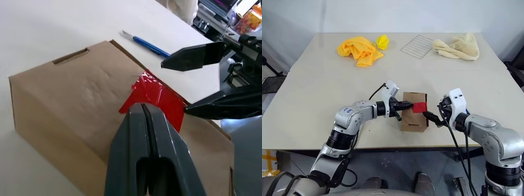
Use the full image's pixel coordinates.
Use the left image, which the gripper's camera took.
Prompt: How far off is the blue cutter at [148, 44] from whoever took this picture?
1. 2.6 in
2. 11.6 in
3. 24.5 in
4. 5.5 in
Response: 2

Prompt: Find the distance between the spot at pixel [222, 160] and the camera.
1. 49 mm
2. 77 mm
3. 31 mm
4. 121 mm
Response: 4

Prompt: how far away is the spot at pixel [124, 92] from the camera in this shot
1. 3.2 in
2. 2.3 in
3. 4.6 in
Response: 3

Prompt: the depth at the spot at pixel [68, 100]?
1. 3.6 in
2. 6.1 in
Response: 1

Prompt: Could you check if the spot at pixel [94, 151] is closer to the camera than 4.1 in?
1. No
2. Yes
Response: 2

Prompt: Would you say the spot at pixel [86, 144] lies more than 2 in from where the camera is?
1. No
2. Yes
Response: 2

